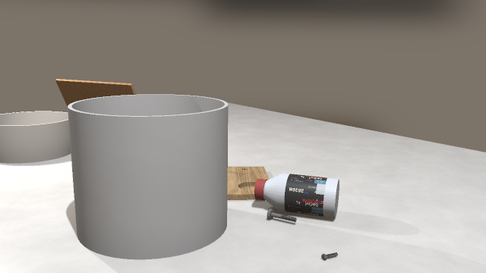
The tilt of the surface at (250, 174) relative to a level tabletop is 0°.
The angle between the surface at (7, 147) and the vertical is 4°.
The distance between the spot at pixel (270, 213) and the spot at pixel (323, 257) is 120 mm.
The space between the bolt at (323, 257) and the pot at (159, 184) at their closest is 125 mm.
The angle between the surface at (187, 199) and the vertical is 0°.
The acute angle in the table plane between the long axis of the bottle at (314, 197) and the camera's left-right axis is 18°.
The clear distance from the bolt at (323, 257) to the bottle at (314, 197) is 90 mm.
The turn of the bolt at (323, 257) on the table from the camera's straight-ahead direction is 65°.
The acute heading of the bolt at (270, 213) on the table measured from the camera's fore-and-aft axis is 61°.
